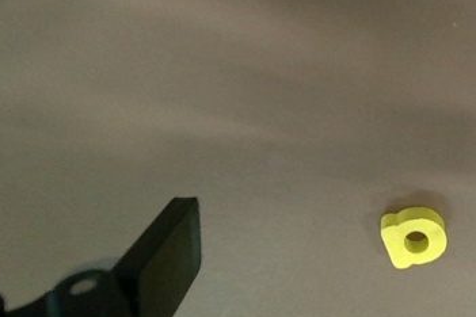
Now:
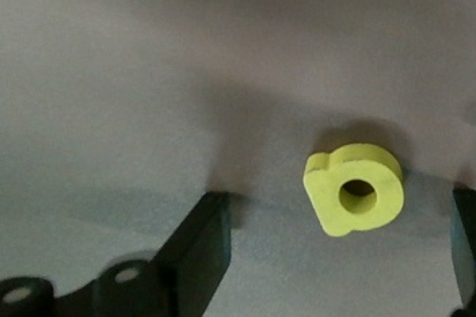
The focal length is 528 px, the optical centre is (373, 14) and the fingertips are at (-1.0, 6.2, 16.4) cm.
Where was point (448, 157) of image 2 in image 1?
[474, 215]
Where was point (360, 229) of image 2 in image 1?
[417, 263]
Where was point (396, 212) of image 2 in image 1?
[442, 251]
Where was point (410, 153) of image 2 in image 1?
[449, 213]
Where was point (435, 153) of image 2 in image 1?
[466, 212]
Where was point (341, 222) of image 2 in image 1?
[404, 259]
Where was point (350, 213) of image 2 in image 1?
[411, 253]
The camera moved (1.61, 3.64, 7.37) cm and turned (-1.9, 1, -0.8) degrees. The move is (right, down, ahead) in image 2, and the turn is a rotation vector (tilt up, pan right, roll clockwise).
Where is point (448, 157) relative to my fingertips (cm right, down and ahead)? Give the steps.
Same point in image 1: (474, 215)
Lens distortion: small
Without the rotation = (474, 215) rotated by (1.9, -1, 0.8) degrees = (461, 196)
Disparity in y = 196 - 157 = 39 px
Pixels from centre = 196 - 14 = 182 px
Depth = (focal length * move down - pixels from centre * move ahead) / disparity = (528 * 3.64 - 182 * 7.37) / 39 = (1921.92 - 1341.34) / 39 = 580.58 / 39 = 14.9 cm
Right of the camera = (x - centre x) * depth / focal length = (448 - 373) * 14.9 / 528 = 2.1 cm
Down from the camera = (y - centre y) * depth / focal length = (157 - 14) * 14.9 / 528 = 4.0 cm
From the fingertips = (right, down, depth) - fingertips = (2.1, 4.0, 14.9) - (-1.0, 6.2, 16.4) = (3.1, -2.2, -1.5) cm
Between the fingers? no
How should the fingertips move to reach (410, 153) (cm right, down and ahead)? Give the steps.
Same point in image 1: (449, 213)
Lens distortion: small
Without the rotation = (449, 213) rotated by (1.9, -1, 0.8) degrees = (436, 194)
Disparity in y = 194 - 153 = 41 px
Pixels from centre = 194 - 14 = 180 px
Depth = (focal length * move down - pixels from centre * move ahead) / disparity = (528 * 3.64 - 180 * 7.37) / 41 = (1921.92 - 1326.6) / 41 = 595.32 / 41 = 14.5 cm
Right of the camera = (x - centre x) * depth / focal length = (410 - 373) * 14.5 / 528 = 1.0 cm
Down from the camera = (y - centre y) * depth / focal length = (153 - 14) * 14.5 / 528 = 3.8 cm
From the fingertips = (right, down, depth) - fingertips = (1.0, 3.8, 14.5) - (-1.0, 6.2, 16.4) = (2.0, -2.4, -1.9) cm
Between the fingers? no
